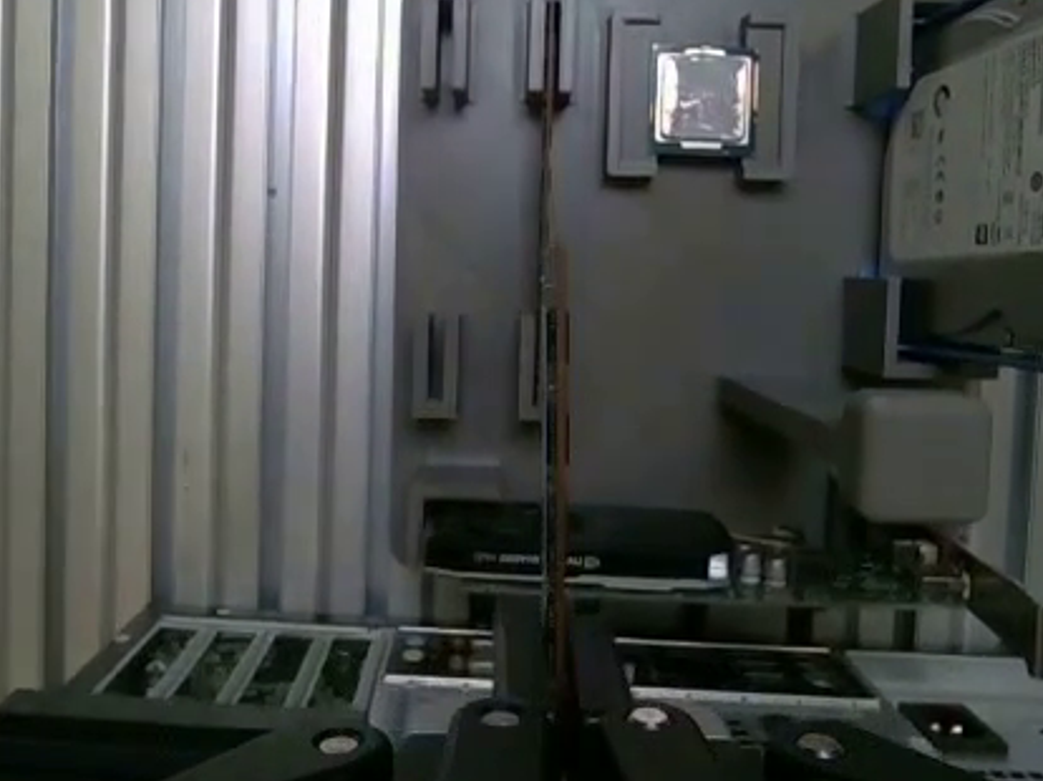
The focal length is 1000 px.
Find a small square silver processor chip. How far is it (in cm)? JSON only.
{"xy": [706, 86], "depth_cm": 33.6}
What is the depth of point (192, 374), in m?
0.360
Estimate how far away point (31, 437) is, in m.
0.361
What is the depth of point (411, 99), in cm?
34.9
